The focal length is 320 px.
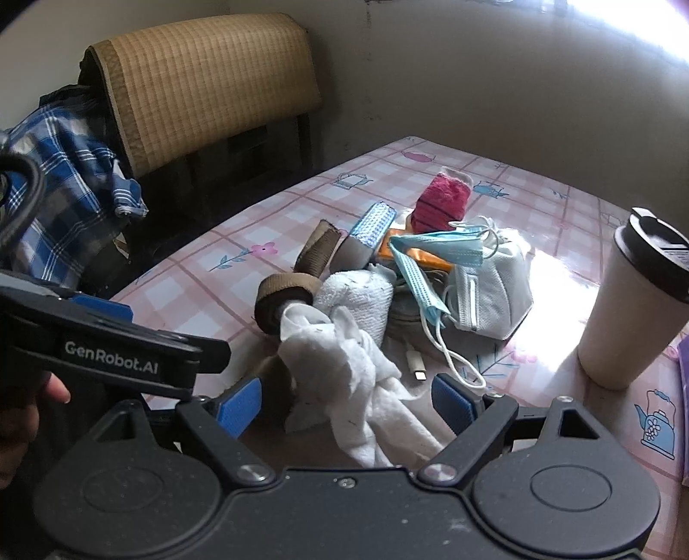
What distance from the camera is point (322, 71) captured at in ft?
3.56

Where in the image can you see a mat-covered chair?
[207, 82]

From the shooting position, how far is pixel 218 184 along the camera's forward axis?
1.33 m

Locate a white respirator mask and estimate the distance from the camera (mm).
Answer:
(495, 293), 231 mm

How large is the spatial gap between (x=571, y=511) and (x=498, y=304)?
0.21 m

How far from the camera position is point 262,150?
1.38m

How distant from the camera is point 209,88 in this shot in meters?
0.71

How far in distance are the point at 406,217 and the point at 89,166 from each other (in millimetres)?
773

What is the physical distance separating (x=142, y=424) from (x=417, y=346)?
19.5 centimetres

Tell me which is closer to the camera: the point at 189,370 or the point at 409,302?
the point at 189,370

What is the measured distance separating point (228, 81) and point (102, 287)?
72.4cm

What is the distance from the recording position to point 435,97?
0.96m

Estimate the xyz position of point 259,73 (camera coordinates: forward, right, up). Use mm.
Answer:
(803, -279, 731)

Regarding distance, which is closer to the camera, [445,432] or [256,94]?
[445,432]

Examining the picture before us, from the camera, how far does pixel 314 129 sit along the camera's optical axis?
129.4cm

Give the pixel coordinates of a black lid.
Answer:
[652,256]

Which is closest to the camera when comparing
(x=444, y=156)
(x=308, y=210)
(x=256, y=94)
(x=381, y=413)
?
(x=381, y=413)

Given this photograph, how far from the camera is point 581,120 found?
71.8 centimetres

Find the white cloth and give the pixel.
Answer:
(345,375)

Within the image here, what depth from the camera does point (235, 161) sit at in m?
1.35

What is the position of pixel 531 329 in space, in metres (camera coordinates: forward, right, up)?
(0.239, 0.156, -0.022)

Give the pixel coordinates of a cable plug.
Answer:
(418,366)
